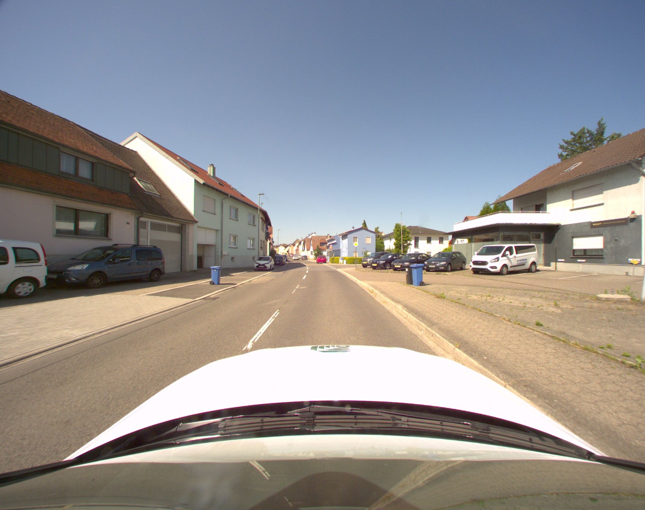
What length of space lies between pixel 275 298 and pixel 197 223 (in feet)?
46.2

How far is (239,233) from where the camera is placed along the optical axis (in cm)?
2599

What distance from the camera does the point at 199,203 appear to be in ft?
63.8

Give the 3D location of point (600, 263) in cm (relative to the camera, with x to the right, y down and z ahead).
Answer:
(1763, 63, 1557)

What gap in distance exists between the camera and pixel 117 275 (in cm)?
1062

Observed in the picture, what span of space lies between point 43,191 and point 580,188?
30066 mm

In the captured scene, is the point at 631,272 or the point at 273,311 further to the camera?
the point at 631,272

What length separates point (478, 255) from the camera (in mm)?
16239

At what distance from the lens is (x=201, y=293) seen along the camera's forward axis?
9.94 m

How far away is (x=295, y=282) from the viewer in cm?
1364

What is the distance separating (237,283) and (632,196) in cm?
2320

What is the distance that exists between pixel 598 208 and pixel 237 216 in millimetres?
29070

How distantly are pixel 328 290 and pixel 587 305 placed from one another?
770cm

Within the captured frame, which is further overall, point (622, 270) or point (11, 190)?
point (622, 270)

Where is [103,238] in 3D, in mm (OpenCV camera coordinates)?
(-11390, -767, 12274)

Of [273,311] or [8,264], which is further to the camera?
[8,264]

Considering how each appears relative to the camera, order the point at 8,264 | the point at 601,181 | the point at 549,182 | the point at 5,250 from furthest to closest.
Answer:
the point at 549,182, the point at 601,181, the point at 5,250, the point at 8,264

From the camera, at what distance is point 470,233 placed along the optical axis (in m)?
23.3

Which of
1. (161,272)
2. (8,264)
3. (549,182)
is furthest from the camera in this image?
(549,182)

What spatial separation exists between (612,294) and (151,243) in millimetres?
20925

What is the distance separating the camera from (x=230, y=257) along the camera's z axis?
950 inches

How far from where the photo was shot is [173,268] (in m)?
17.3

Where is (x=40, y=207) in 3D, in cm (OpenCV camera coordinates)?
(-1164, -183, 980)
